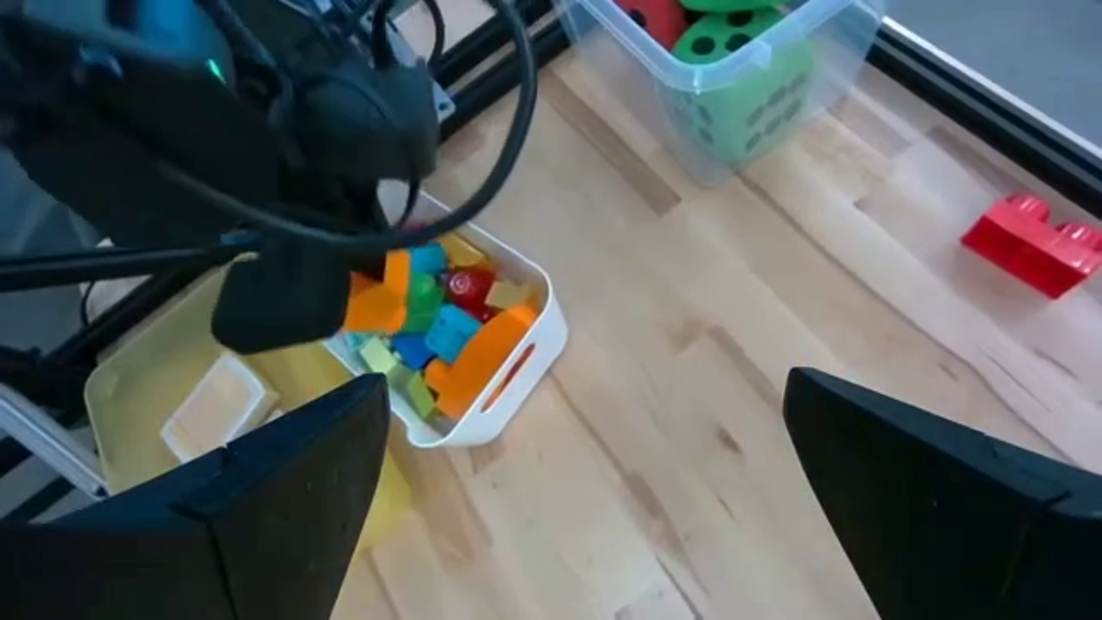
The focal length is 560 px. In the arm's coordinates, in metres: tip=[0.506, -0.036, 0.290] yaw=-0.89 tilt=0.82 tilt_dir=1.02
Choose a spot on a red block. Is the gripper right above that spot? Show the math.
Red block: pixel (1051, 257)
Spot straight below the gripper: (715, 499)
Error right in the picture ≈ 0.210 m
Error up in the picture ≈ 0.131 m
Picture right, in the arm's axes = (cos(yaw), sin(yaw)) = (cos(-0.89), sin(-0.89)) = (0.629, -0.777)
Picture up, in the arm's axes = (-sin(yaw), cos(yaw)) = (0.777, 0.629)
Move = error right × picture right + error up × picture up = 0.210 × (0.629, -0.777) + 0.131 × (0.777, 0.629) = (0.234, -0.081) m
Target = tip + move = (0.506, -0.036) + (0.234, -0.081) = (0.740, -0.117) m
Length of the move = √(0.234² + (-0.081)²) = 0.248 m
Lined up (within 0.02 m)? 0.248 ≥ 0.02, so no
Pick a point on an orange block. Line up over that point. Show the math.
Orange block: pixel (500, 336)
Spot straight below the gripper: (715, 499)
Error right in the picture ≈ -0.118 m
Error up in the picture ≈ 0.097 m
Picture right, in the arm's axes = (cos(yaw), sin(yaw)) = (cos(-0.89), sin(-0.89)) = (0.629, -0.777)
Picture up, in the arm's axes = (-sin(yaw), cos(yaw)) = (0.777, 0.629)
Move = error right × picture right + error up × picture up = -0.118 × (0.629, -0.777) + 0.097 × (0.777, 0.629) = (0.001, 0.153) m
Target = tip + move = (0.506, -0.036) + (0.001, 0.153) = (0.507, 0.117) m
Length of the move = √(0.001² + 0.153²) = 0.153 m
Lined up to begin with (within 0.02 m)? 0.153 ≥ 0.02, so no
